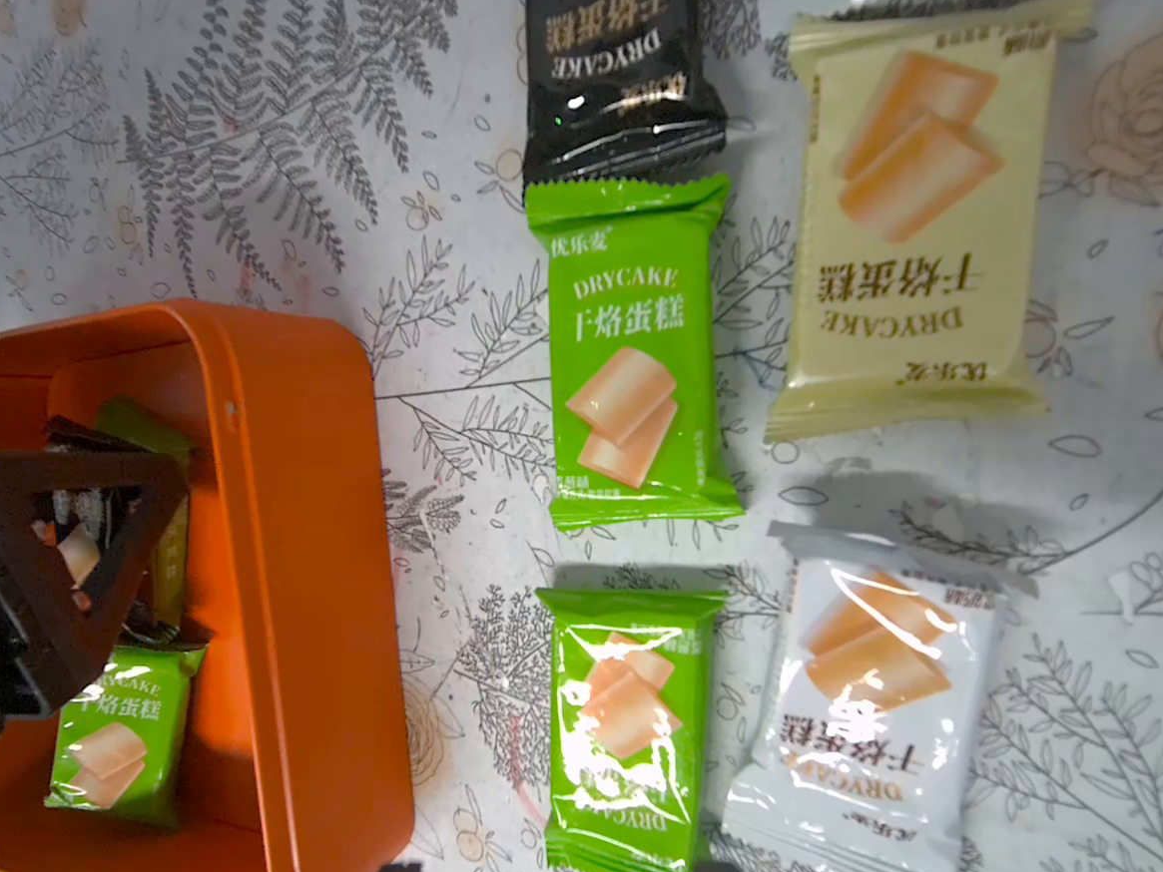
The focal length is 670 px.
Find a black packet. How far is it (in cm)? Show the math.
Position in the image: (621, 103)
Opposite edges: (527, 51), (702, 51)
Size in the image = 702 - 527 = 175 px
Real size ≈ 4.3 cm
Distance from the camera = focal length * real size / size in the image = 670 * 4.3 / 175 = 16.5 cm
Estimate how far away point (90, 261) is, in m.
0.273
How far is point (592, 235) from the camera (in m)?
0.165
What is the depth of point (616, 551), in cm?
19.1
